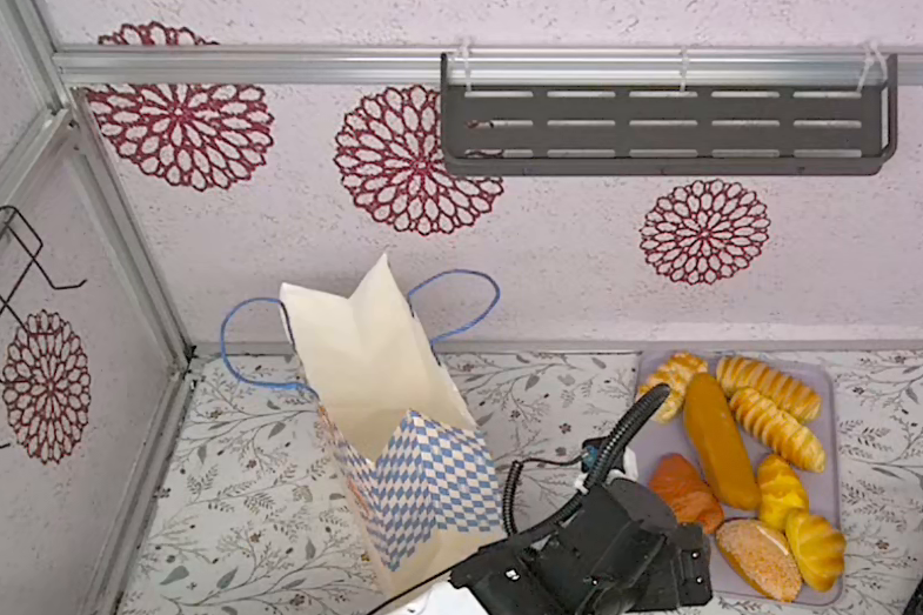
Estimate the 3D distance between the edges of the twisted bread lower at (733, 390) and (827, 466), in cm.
14.8
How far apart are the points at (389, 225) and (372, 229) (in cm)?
2.4
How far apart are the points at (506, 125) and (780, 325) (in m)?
0.501
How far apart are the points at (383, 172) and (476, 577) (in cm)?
66.5
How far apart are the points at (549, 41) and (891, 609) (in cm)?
73.2
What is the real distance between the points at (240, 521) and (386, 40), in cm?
57.8
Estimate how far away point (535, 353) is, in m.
1.235
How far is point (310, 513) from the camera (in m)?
1.065
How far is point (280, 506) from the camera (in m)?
1.077
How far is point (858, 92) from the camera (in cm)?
95.8
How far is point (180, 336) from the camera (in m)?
1.241
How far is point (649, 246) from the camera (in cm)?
117.0
